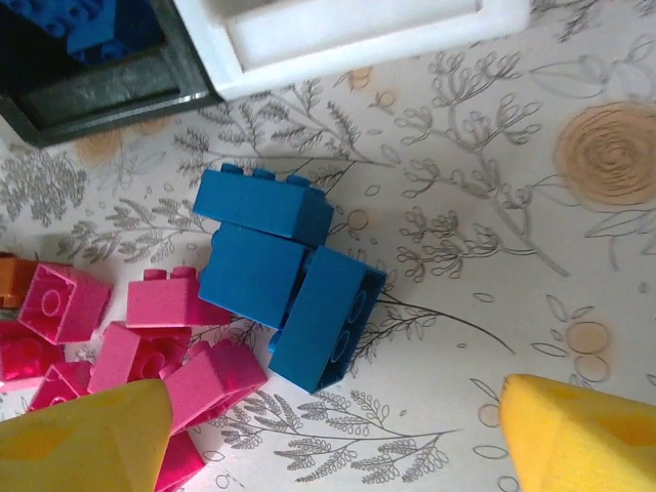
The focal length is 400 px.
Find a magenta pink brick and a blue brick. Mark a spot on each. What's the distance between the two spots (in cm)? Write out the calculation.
Magenta pink brick: at (160, 301), depth: about 16.2 cm
Blue brick: at (292, 210), depth: about 14.7 cm
Offset in the image plane: about 6.6 cm
Depth offset = 16.2 - 14.7 = 1.5 cm
Distance = sqrt(offset in the image plane^2 + depth offset^2) = sqrt(6.6^2 + 1.5^2) = 6.8 cm
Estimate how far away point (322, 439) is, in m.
0.162
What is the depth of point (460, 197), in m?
0.157
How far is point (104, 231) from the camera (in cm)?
22.3
